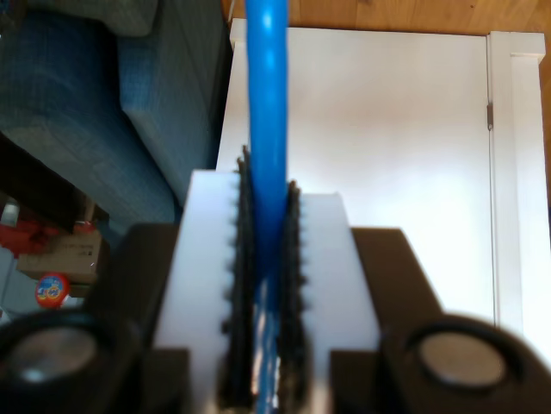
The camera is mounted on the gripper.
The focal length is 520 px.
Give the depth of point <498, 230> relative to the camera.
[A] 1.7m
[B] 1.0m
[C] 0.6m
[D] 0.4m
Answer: [A]
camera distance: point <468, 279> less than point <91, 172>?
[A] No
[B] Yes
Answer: [A]
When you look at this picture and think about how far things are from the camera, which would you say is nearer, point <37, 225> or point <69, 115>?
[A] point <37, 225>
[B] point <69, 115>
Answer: [B]
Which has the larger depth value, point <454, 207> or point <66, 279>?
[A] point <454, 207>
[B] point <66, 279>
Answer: [B]
